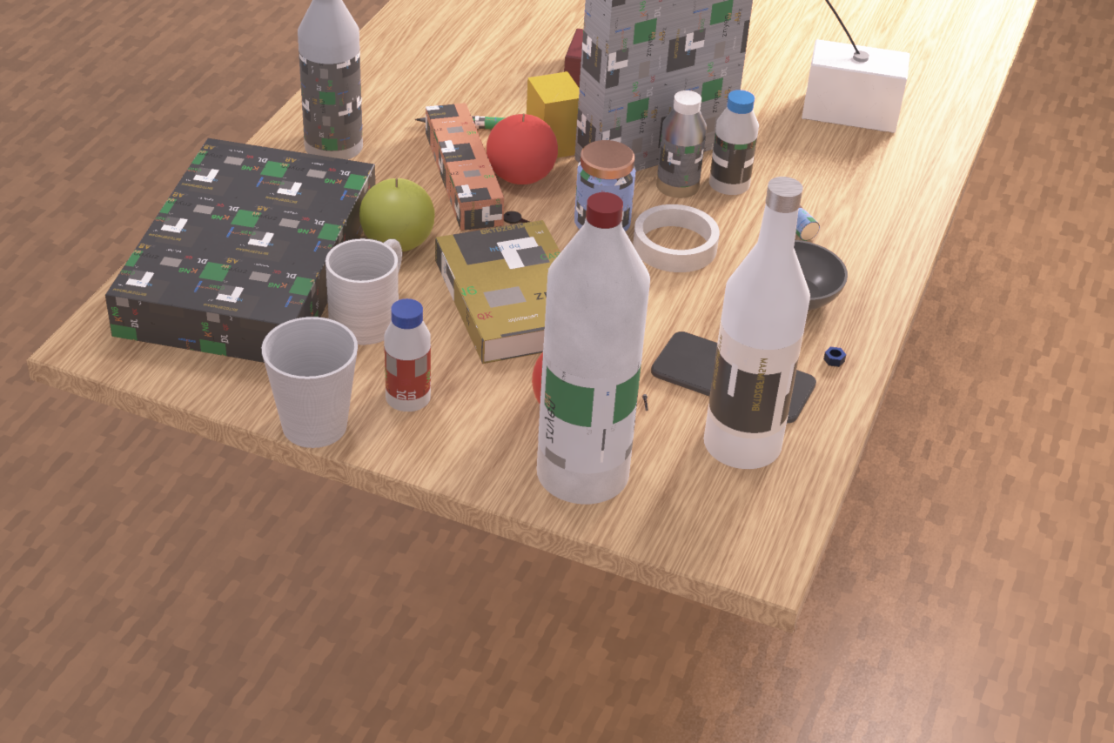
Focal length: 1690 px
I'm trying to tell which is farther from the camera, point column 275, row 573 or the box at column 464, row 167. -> point column 275, row 573
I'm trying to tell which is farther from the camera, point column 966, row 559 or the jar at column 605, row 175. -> point column 966, row 559
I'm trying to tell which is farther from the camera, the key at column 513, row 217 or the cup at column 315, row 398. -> key
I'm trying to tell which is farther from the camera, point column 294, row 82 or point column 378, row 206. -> point column 294, row 82
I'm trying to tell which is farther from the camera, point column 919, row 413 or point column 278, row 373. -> point column 919, row 413
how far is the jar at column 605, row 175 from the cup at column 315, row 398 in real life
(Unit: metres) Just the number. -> 0.45
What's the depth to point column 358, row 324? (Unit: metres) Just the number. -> 1.70
